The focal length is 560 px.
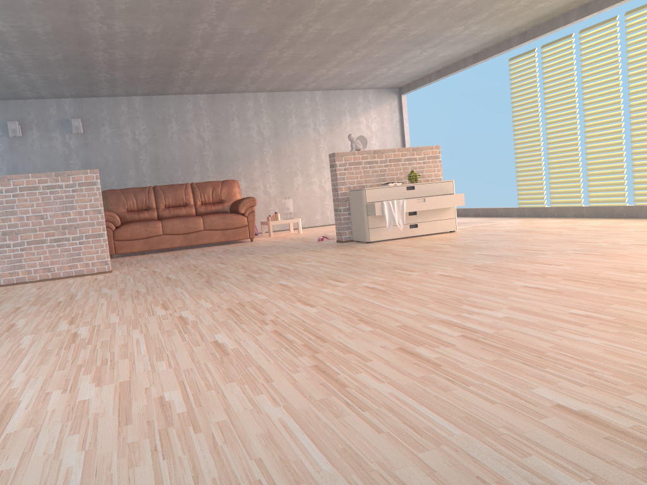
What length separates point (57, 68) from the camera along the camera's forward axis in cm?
702

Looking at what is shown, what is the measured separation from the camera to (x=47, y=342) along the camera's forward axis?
273 centimetres

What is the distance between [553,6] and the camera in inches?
253

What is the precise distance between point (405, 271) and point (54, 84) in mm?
6337

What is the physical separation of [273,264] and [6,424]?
136 inches

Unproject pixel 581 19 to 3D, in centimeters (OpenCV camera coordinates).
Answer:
(303, -261, 658)

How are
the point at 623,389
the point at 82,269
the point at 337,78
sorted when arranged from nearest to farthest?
the point at 623,389
the point at 82,269
the point at 337,78

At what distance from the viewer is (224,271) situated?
4879 millimetres

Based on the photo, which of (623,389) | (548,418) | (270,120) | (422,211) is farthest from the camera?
(270,120)

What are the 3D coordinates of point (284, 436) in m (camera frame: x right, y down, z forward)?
(-0.10, 0.48, 1.39)

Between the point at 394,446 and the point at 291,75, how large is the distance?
26.5ft

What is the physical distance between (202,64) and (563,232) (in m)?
5.00

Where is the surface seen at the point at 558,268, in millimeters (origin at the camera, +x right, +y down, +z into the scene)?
(1437, 160, 3420)

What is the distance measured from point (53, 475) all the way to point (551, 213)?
23.3ft

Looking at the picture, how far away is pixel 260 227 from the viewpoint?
392 inches

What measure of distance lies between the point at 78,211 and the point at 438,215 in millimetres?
3879

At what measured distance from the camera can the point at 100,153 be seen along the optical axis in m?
9.01

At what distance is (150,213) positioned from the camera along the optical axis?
8222 millimetres

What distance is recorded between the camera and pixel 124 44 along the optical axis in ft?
20.6

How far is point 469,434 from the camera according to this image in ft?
4.27

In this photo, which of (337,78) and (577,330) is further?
(337,78)

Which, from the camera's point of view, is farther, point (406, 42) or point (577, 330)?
point (406, 42)

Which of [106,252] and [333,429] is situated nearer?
[333,429]
